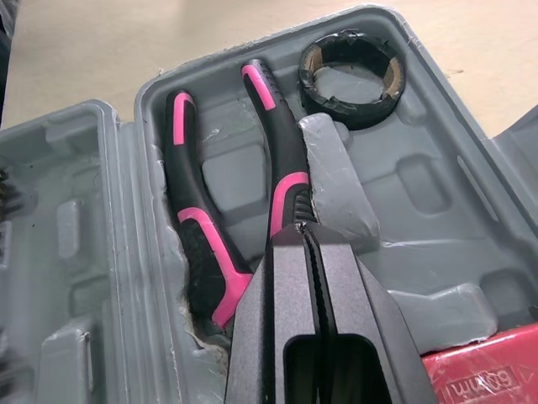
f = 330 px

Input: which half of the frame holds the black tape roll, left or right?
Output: right
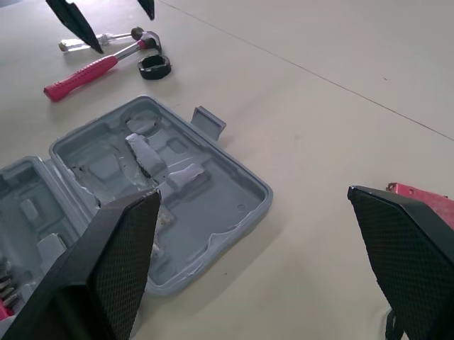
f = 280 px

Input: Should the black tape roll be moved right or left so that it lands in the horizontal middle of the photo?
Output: right
